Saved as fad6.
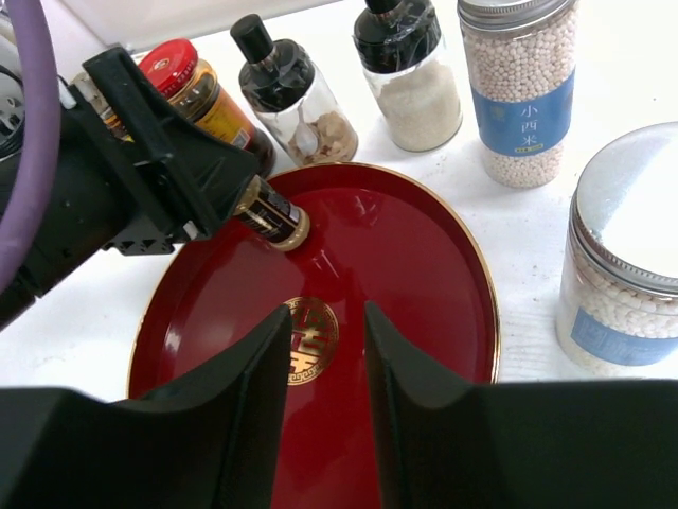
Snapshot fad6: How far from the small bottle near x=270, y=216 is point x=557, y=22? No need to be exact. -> Approx. 22 centimetres
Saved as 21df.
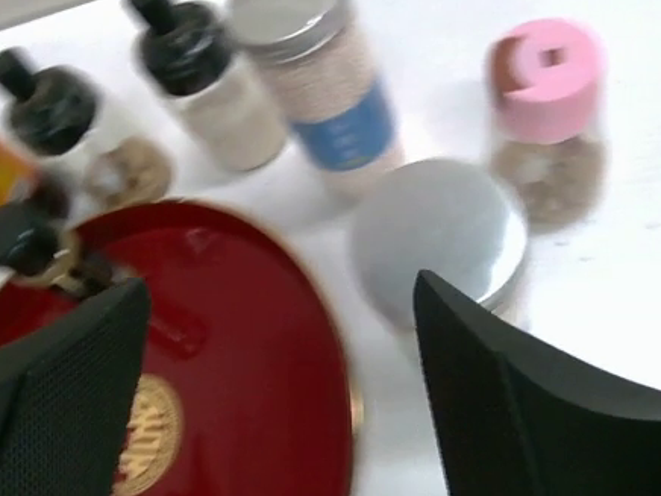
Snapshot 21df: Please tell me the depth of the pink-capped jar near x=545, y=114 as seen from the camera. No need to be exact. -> Approx. 26 centimetres
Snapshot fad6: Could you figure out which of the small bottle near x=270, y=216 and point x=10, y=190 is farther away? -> The small bottle near x=270, y=216
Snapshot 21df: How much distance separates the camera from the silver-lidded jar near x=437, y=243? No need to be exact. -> Approx. 19 centimetres
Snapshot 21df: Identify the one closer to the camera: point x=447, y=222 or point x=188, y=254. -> Point x=447, y=222
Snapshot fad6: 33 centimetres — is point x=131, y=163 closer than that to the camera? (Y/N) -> Y
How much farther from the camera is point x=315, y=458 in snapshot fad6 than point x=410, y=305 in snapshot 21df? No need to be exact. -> 9 centimetres
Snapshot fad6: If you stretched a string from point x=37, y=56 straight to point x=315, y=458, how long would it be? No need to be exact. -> Approx. 27 centimetres
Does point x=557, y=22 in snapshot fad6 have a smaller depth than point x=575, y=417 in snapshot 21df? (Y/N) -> N
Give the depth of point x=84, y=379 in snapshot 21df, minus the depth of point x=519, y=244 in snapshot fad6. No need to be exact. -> -19 centimetres
